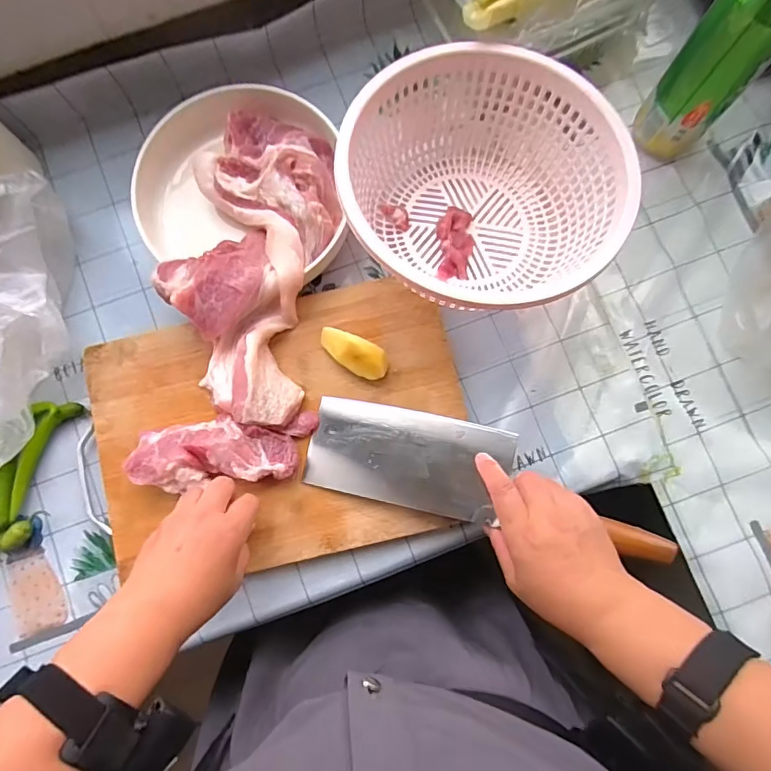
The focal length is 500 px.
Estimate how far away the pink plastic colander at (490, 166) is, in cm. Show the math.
Edges: (334, 175), (641, 175)
Real size ≈ 27.2 cm
Size in pixels = 641 - 334 = 307 px
Depth = focal length × real size / size in pixels = 500 × 27.2 / 307 = 44.3 cm
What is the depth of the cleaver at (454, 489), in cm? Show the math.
Edges: (304, 463), (678, 551)
Real size ≈ 32.6 cm
Size in pixels = √((678 - 304)² + (551 - 463)²) = 384 px
Depth = focal length × real size / size in pixels = 500 × 32.6 / 384 = 42.4 cm
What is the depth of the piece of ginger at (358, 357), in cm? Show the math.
Edges: (320, 337), (387, 371)
Real size ≈ 6.8 cm
Size in pixels = √((387 - 320)² + (371 - 337)²) = 75 px
Depth = focal length × real size / size in pixels = 500 × 6.8 / 75 = 45.3 cm
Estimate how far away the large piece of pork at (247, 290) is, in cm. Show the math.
Edges: (281, 120), (221, 413)
Real size ≈ 27.2 cm
Size in pixels = √((281 - 221)² + (413 - 120)²) = 299 px
Depth = focal length × real size / size in pixels = 500 × 27.2 / 299 = 45.5 cm
